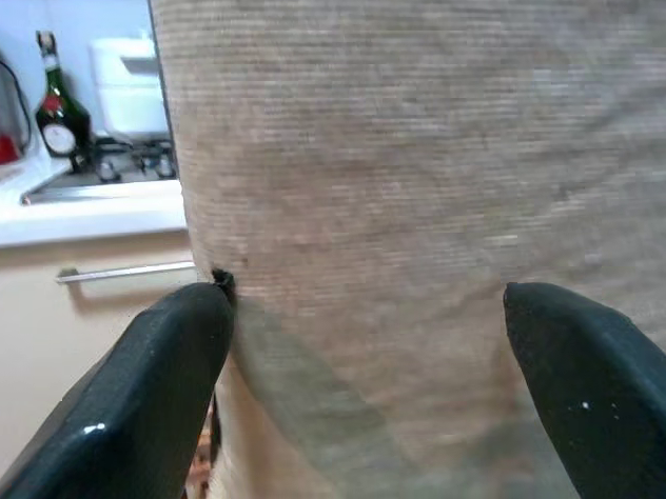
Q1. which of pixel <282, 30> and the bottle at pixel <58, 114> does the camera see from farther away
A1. The bottle at pixel <58, 114>

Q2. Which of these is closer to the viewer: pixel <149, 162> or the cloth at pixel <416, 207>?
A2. The cloth at pixel <416, 207>

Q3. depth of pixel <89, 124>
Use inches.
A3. 36.6 inches

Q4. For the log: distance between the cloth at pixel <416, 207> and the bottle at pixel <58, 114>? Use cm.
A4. 103.4 centimeters

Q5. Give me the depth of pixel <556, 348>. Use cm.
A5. 8.0 centimeters

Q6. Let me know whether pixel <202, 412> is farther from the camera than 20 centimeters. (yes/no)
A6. No

